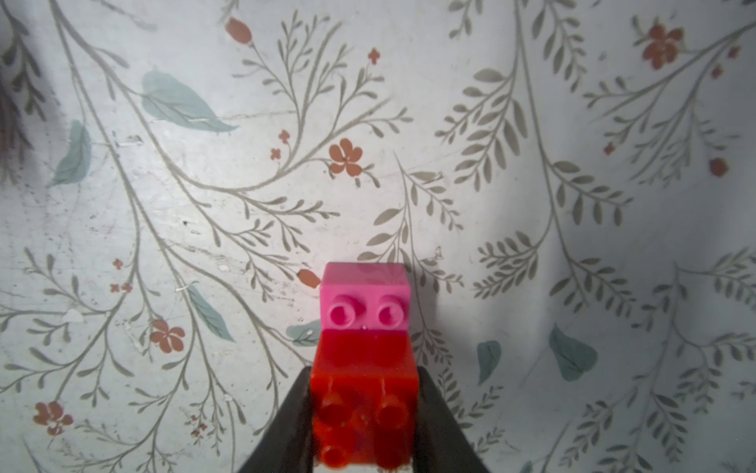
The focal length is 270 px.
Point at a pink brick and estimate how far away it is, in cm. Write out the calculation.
Pixel: (366, 291)
Opposite edges: (320, 295), (409, 297)
Span in pixels = sqrt((409 - 320)^2 + (297 - 295)^2) = 89 px
Actual span: about 3.2 cm
Distance from the camera = focal length * actual span / span in pixels = 270 * 3.2 / 89 = 9.7 cm
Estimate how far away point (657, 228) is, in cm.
10.8
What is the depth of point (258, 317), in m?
0.115
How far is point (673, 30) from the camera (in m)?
0.089
